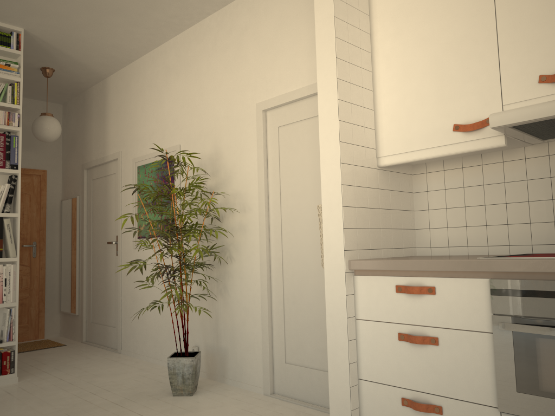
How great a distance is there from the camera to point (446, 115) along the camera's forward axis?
2.07 metres

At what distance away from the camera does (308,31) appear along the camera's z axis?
3132mm

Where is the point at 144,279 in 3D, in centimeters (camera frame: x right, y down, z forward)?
(-124, 70, 448)

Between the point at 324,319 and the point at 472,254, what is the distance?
1050mm

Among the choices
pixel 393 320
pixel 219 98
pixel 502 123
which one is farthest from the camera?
pixel 219 98

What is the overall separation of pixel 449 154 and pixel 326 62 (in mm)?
688

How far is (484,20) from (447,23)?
166 mm

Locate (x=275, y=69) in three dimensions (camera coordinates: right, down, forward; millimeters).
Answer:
(-17, -942, 3341)

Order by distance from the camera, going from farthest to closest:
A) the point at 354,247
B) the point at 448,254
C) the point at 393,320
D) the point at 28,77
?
1. the point at 28,77
2. the point at 448,254
3. the point at 354,247
4. the point at 393,320

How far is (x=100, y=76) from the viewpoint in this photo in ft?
17.0

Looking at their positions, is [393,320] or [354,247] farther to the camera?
[354,247]

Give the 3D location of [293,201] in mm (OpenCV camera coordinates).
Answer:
(107, -18, 3211)

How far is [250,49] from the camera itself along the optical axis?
3537 millimetres

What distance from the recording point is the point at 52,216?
5933 mm

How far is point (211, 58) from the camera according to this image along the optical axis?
388 centimetres

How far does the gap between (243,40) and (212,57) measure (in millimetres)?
382

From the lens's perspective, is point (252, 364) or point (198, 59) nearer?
point (252, 364)

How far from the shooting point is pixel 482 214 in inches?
89.6

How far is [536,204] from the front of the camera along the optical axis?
83.1 inches

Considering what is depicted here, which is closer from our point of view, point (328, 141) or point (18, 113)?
point (328, 141)

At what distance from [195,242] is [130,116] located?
1.68 metres

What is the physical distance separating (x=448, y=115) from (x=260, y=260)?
1.72m

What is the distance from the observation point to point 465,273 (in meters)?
1.76
